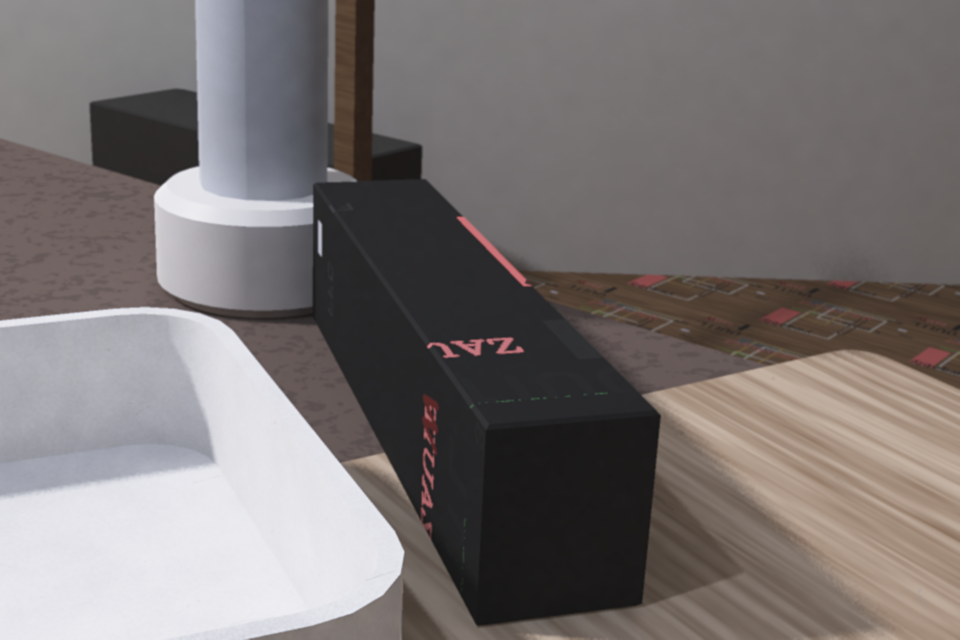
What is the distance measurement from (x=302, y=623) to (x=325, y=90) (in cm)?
26.1

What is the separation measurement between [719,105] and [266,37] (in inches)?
100.20

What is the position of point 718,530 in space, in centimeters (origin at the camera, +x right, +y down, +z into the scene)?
(5.5, 4.8, 32.0)

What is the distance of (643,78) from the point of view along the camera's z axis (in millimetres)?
2850

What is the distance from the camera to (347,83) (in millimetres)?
1852

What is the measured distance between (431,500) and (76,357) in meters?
0.092

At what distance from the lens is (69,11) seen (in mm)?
2763

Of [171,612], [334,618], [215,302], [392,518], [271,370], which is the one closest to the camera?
[334,618]

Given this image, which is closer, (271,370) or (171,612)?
(171,612)

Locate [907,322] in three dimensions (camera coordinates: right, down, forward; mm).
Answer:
(854, 5, 2786)

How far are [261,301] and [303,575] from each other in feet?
0.551

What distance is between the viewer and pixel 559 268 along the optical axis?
2986 millimetres

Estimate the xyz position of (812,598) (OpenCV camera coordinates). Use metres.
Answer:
(0.070, 0.059, 0.294)

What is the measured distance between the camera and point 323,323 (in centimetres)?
41.9

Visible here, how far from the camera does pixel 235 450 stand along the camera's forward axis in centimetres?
31.5

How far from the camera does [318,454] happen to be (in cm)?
26.4

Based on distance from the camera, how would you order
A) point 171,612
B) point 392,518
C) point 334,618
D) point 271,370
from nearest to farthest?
point 334,618
point 171,612
point 392,518
point 271,370

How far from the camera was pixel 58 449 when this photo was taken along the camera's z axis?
0.334 m

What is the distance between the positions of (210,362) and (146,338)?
19mm

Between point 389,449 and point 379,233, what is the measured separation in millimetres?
64

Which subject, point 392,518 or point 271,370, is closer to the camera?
point 392,518

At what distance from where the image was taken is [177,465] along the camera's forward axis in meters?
0.332

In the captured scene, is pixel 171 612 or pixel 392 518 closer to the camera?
pixel 171 612
